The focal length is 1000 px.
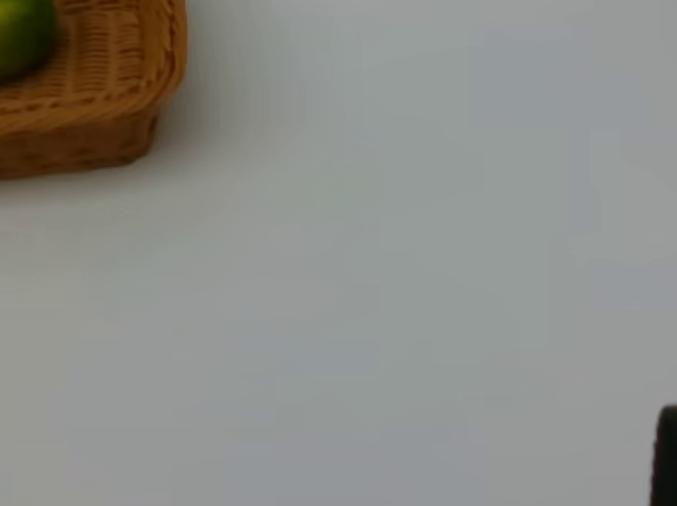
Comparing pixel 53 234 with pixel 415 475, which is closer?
pixel 415 475

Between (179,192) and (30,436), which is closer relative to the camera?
(30,436)

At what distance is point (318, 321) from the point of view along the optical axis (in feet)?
1.52

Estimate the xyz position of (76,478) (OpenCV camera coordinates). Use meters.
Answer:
(-0.108, 0.093, 0.412)

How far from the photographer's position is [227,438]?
42.3 cm

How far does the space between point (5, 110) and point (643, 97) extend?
13.41 inches

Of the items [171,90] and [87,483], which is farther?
[171,90]

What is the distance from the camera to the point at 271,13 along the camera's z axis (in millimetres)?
622

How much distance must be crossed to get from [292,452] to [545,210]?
0.18 metres

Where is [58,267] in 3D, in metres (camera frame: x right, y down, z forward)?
(-0.138, 0.007, 0.488)

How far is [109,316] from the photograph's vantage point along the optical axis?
467 mm

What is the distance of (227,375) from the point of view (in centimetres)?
44.4

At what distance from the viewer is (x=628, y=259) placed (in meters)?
0.48

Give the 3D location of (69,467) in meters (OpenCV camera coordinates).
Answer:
(-0.112, 0.089, 0.416)

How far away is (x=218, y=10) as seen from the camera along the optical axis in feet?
2.05

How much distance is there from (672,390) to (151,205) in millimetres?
263

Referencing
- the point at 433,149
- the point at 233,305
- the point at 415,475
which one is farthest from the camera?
the point at 433,149

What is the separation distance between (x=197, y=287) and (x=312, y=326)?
0.199 feet

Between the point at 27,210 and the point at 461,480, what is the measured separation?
261 mm

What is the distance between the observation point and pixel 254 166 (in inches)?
20.92

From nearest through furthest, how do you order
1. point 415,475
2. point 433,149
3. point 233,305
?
point 415,475 < point 233,305 < point 433,149

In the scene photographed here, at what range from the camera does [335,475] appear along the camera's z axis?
41.1 centimetres

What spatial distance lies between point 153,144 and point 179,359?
0.15 meters
